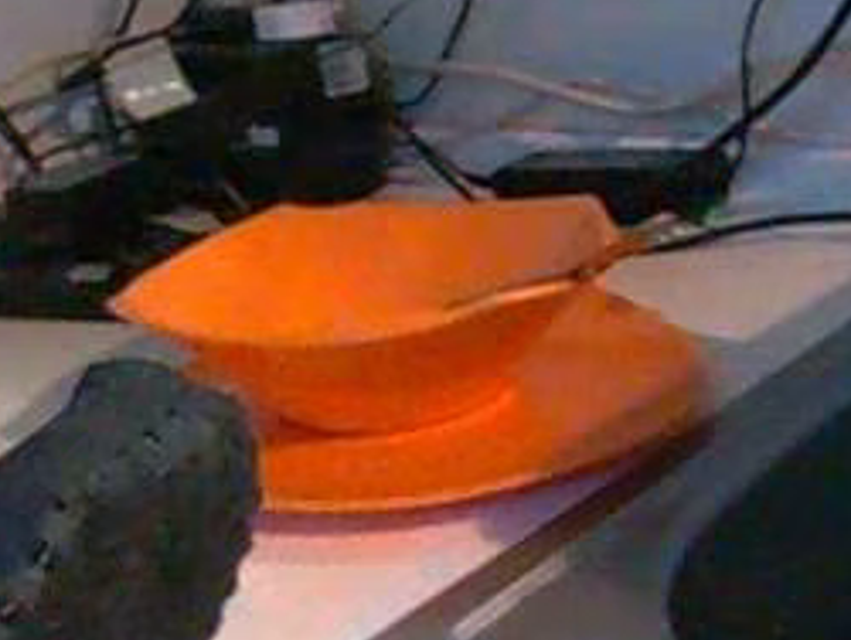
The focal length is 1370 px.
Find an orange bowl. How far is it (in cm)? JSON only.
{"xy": [369, 338], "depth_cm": 45.3}
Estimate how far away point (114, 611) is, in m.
0.077
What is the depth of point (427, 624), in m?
0.383
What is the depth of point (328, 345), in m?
0.455
